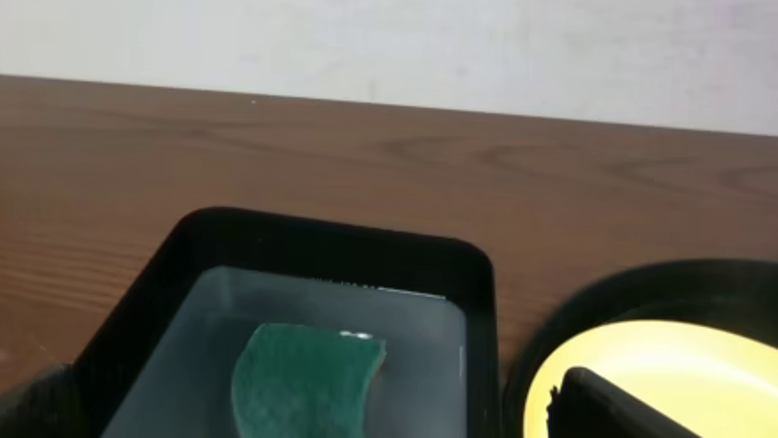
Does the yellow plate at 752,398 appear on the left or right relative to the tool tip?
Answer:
right
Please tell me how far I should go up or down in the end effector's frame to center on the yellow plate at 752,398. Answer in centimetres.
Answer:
down 14.6
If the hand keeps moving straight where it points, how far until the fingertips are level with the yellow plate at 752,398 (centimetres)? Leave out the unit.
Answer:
14.1
